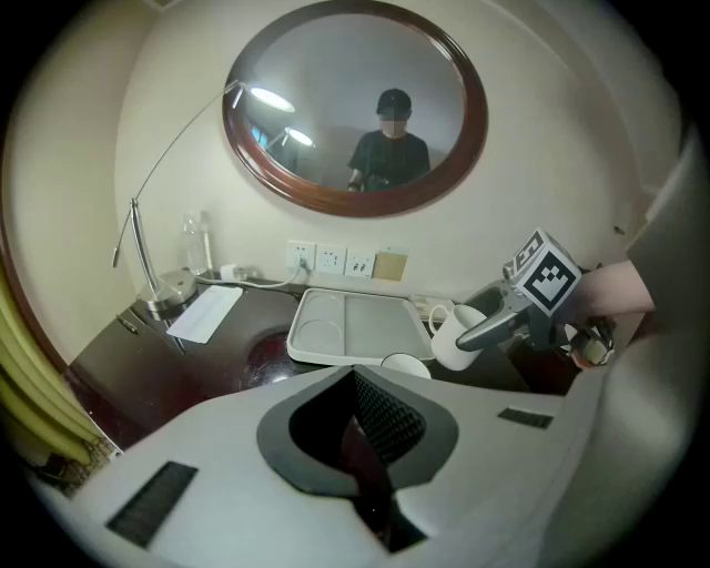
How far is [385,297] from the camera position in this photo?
507mm

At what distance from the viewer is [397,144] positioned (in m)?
0.377

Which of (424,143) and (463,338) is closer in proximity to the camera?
(463,338)

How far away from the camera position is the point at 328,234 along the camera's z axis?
0.495 metres

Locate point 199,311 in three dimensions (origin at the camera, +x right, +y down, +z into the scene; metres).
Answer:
(-0.393, 0.080, 0.335)

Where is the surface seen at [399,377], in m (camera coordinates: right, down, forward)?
(0.027, 0.057, 0.087)

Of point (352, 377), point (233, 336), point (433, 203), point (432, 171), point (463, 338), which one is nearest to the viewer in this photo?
point (352, 377)

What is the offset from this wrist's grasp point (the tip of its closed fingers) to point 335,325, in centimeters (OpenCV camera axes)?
(-4.9, 5.3, 27.0)

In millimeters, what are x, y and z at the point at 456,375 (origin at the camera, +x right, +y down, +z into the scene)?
(232, 215, 311)

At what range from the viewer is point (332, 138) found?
36.6cm

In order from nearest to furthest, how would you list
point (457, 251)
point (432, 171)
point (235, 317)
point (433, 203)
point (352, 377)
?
point (352, 377) < point (235, 317) < point (432, 171) < point (433, 203) < point (457, 251)

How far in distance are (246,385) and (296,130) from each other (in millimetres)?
599

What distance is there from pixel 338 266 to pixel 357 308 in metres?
0.156

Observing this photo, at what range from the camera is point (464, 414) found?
0.047 meters

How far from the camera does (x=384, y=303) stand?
0.502m

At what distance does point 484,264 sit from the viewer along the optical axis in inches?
21.72

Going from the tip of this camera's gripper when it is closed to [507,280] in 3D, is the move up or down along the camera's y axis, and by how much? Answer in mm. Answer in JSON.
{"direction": "up", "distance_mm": 53}

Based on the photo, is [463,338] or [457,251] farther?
[457,251]

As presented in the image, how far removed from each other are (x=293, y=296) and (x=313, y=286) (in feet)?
0.325

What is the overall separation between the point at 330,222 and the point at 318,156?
187 millimetres

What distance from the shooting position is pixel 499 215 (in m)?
0.469

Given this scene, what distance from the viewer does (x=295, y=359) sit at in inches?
11.66

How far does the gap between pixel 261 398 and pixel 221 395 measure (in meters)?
0.258

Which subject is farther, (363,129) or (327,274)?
(327,274)

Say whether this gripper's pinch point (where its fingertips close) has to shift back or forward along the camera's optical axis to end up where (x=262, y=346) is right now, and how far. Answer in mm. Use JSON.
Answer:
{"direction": "forward", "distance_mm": 195}

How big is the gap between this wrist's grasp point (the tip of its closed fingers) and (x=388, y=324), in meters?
0.329

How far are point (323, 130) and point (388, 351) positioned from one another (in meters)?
0.578
